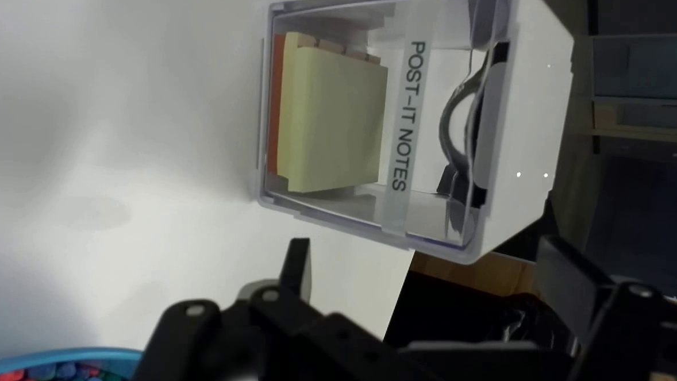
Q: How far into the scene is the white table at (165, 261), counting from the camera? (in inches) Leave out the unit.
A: 8.5
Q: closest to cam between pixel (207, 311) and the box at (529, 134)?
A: pixel (207, 311)
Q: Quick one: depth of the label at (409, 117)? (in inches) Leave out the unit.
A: 7.1
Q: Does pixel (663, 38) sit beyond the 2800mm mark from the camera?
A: yep
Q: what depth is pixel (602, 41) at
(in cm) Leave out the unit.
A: 431.7
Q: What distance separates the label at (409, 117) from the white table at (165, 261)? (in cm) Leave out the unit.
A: 14.0
